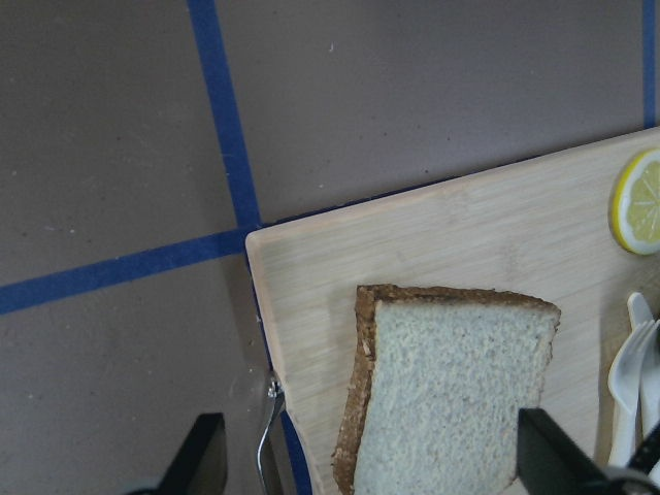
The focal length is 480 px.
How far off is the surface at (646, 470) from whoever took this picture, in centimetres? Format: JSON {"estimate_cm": 24.3}
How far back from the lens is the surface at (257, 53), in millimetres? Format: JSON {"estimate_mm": 185}
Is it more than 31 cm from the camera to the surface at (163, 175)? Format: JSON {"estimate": false}
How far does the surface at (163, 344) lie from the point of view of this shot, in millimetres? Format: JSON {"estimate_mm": 193}
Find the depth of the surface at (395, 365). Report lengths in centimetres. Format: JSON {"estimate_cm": 20.4}
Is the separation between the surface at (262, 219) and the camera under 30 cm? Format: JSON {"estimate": true}
